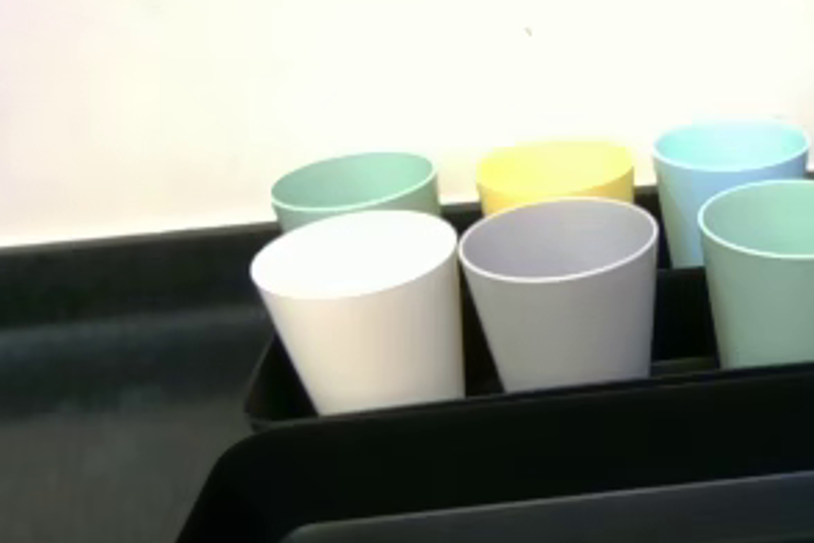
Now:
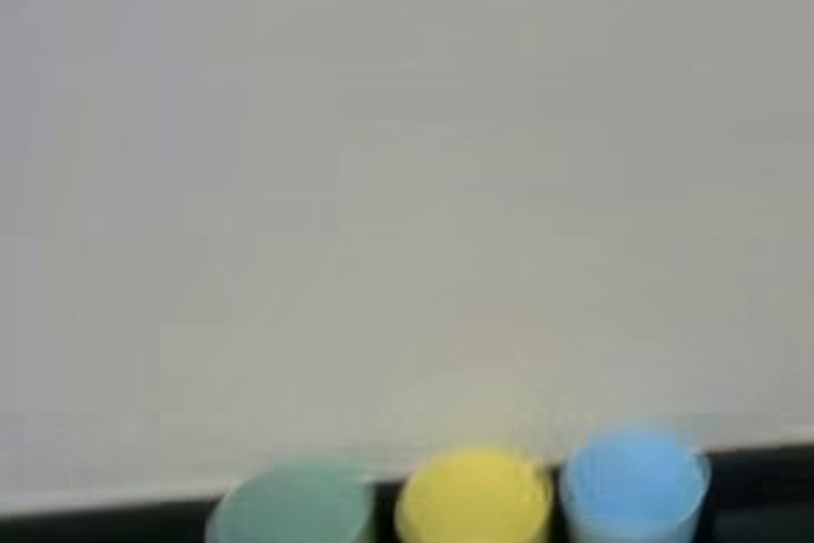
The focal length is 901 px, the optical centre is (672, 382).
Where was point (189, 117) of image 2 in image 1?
out of view
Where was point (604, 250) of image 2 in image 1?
out of view
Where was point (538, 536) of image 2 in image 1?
[622, 183]
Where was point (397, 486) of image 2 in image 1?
[469, 200]
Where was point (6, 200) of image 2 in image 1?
out of view
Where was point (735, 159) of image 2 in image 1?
out of view
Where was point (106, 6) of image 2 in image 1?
out of view
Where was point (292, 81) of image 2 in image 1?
out of view
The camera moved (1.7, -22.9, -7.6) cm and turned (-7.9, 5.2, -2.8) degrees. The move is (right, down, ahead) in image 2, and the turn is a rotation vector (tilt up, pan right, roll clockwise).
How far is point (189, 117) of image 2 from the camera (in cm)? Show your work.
Match in image 1: out of view, so can't triangulate
Estimated depth ~ 37.7 cm
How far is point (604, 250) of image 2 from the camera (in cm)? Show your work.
Match in image 1: out of view, so can't triangulate
Estimated depth ~ 44.4 cm
